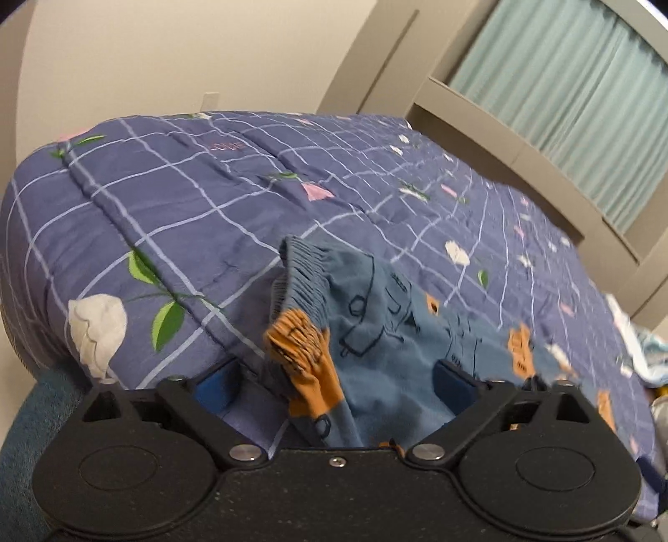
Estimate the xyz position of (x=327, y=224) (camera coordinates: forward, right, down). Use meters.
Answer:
(0.279, -0.010, -0.058)

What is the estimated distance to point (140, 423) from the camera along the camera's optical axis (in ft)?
0.200

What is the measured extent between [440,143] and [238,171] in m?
1.949

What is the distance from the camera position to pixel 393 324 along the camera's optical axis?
180mm

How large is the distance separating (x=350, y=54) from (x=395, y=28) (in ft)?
1.136

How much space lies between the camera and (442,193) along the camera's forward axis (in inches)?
22.88

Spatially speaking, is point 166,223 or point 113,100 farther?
point 113,100

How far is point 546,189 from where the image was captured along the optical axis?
150.0 cm

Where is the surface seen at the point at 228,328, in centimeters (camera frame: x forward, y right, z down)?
(16.0, -5.9, 2.2)

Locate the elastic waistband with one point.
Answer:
(303, 275)

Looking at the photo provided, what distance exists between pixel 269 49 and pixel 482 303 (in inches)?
58.43

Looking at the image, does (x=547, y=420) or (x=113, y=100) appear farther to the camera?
(x=113, y=100)

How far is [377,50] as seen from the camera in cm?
152.3

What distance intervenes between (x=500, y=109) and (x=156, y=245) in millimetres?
2392

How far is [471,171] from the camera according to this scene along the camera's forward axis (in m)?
1.154

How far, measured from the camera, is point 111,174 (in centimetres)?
18.5

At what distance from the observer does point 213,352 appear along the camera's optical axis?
0.148 m

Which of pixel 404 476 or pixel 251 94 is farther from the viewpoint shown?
pixel 251 94
